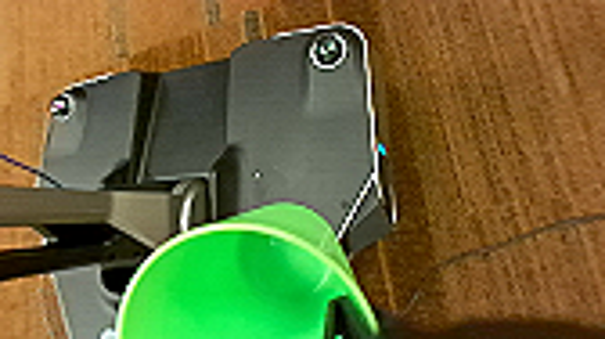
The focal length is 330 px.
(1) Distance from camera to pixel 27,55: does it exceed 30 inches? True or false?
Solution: True.
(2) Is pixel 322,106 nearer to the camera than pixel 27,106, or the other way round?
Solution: pixel 322,106
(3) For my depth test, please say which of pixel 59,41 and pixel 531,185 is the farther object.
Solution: pixel 59,41
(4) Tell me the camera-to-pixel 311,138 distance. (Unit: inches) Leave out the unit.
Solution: 18.8
